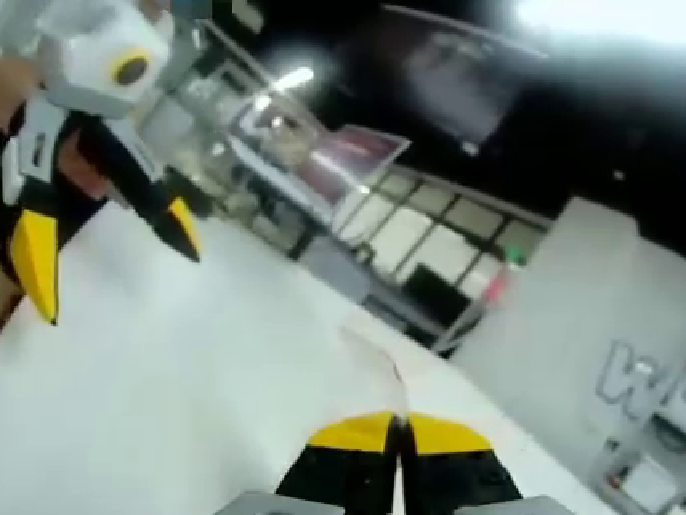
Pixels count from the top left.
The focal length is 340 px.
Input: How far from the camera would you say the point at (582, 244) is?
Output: approx. 2.47 m
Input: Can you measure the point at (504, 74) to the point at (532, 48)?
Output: approx. 0.13 m
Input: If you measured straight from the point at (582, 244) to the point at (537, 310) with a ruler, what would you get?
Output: approx. 0.75 m
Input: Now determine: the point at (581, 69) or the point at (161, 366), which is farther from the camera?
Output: the point at (581, 69)
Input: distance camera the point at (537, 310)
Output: approx. 2.50 m
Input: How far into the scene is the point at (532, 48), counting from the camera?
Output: approx. 0.62 m
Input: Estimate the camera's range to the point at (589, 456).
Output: approx. 1.69 m
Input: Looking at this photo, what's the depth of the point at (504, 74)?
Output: approx. 0.64 m
